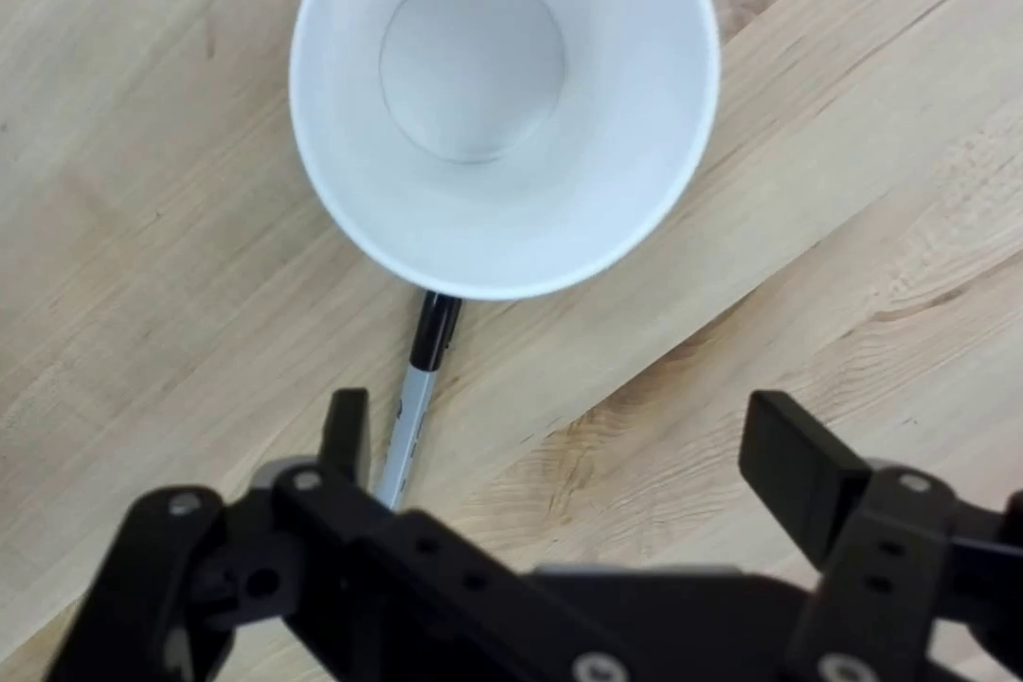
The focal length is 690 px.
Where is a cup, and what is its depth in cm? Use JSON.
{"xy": [505, 116], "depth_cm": 24.0}
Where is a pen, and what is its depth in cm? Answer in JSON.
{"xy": [412, 413], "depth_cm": 28.3}
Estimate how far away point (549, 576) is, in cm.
9.7
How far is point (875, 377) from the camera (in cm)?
29.1
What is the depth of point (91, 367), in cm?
28.5
